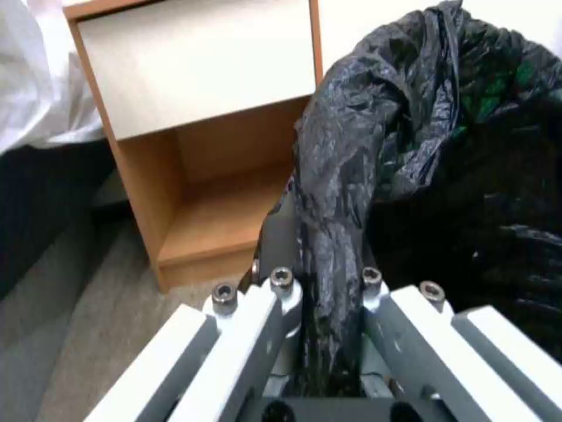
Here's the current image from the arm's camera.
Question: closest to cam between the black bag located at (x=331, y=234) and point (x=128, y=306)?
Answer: the black bag located at (x=331, y=234)

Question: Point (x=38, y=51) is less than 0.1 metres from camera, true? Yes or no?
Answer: no

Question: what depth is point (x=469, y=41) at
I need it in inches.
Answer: 6.0 inches

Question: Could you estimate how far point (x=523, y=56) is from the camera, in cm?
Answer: 15.6 centimetres

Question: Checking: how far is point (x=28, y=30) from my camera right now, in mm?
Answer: 311 millimetres

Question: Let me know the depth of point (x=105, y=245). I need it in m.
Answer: 0.823 metres

